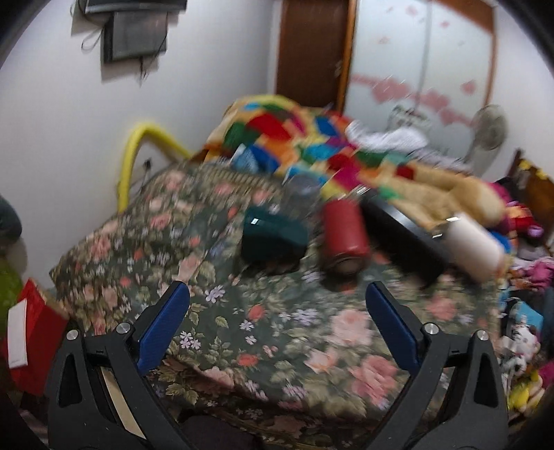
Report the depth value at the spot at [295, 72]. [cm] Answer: The spot at [295, 72] sits about 221.9 cm away.
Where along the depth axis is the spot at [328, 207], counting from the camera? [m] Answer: About 0.311 m from the camera.
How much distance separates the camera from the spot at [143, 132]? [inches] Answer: Maybe 38.4 in.
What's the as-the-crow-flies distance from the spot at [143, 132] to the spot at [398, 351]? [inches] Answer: About 53.5 in apart.
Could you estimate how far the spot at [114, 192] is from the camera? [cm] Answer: The spot at [114, 192] sits about 94.4 cm away.
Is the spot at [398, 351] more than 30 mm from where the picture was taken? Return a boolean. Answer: true
